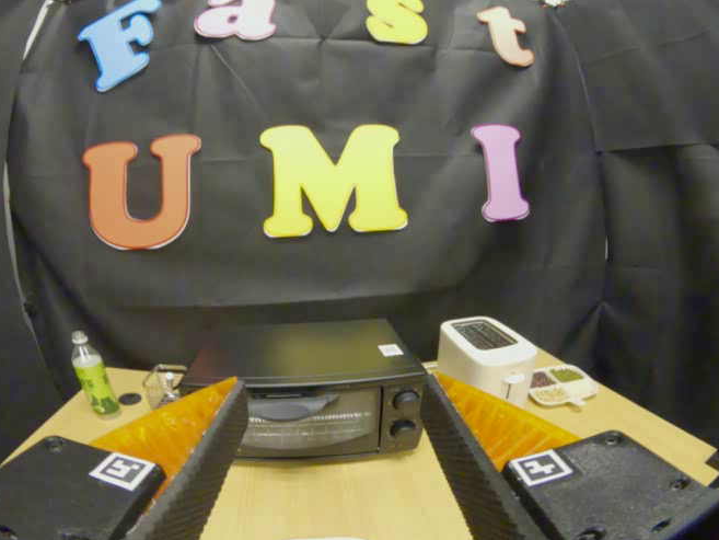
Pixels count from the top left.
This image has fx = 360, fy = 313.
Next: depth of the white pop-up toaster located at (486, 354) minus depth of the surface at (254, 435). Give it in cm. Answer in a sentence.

In this image, the white pop-up toaster located at (486, 354) is behind the surface at (254, 435) by roughly 7.5 cm.

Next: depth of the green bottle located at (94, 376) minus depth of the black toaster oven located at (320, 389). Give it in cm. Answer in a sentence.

In this image, the green bottle located at (94, 376) is behind the black toaster oven located at (320, 389) by roughly 6.4 cm.

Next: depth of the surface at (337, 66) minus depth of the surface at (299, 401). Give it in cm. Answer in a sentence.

In this image, the surface at (337, 66) is behind the surface at (299, 401) by roughly 40.5 cm.

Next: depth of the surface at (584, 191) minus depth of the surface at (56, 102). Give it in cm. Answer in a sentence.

In this image, the surface at (584, 191) is behind the surface at (56, 102) by roughly 35.5 cm.

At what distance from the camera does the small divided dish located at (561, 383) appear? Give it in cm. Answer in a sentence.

The camera depth at the small divided dish located at (561, 383) is 60.0 cm.

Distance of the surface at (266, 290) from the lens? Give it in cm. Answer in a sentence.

The camera's distance to the surface at (266, 290) comes out to 78.8 cm.

